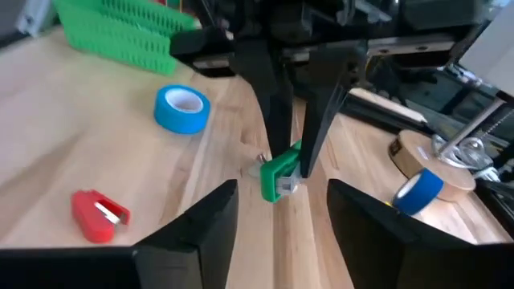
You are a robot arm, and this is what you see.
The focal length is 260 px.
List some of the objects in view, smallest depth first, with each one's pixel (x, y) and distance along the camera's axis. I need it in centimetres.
1. red stapler: [97, 216]; 17.5 cm
2. blue tape roll: [181, 109]; 30.9 cm
3. blue tape roll: [414, 196]; 31.1 cm
4. green plastic basket: [139, 33]; 32.0 cm
5. brown tape roll: [411, 151]; 42.1 cm

